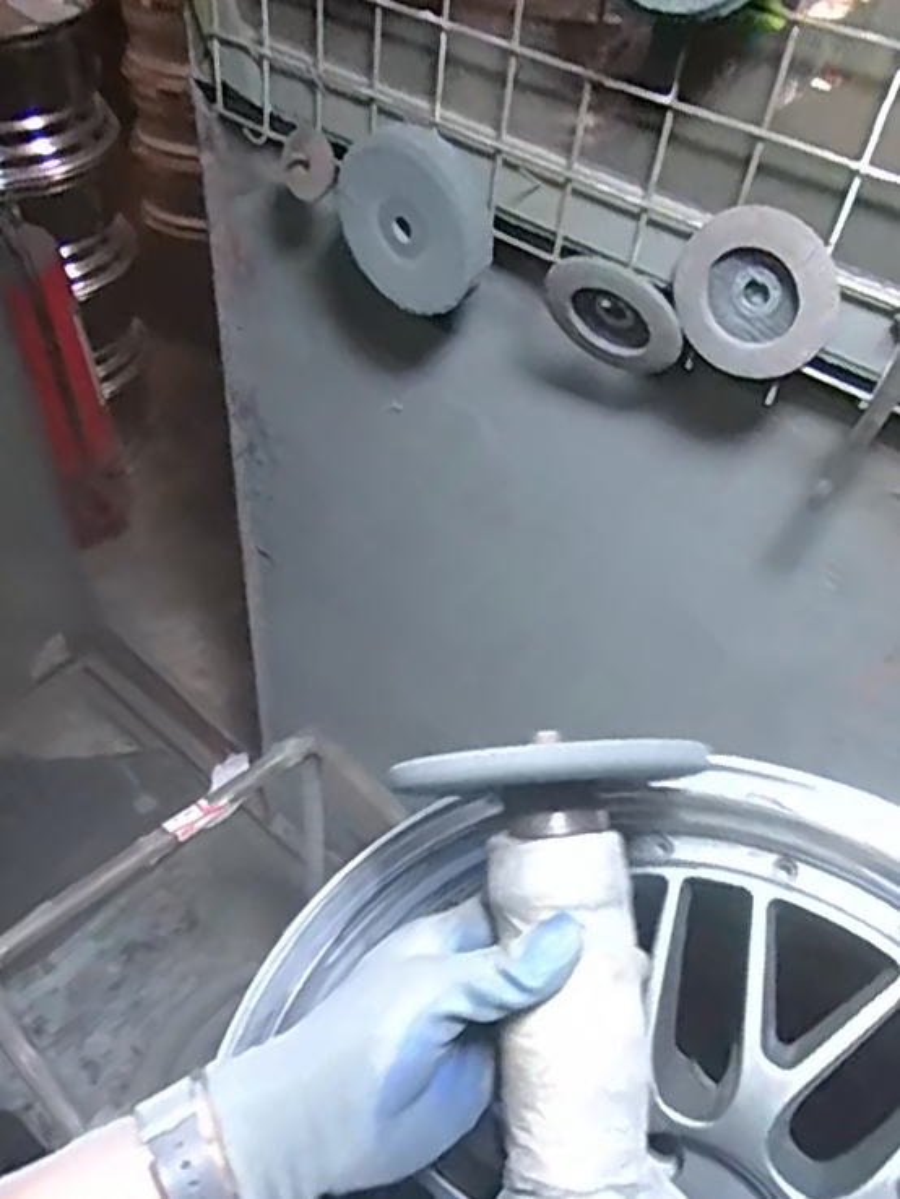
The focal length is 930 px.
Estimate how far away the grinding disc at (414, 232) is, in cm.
65.4
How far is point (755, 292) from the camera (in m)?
0.54
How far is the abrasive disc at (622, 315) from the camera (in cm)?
62.0
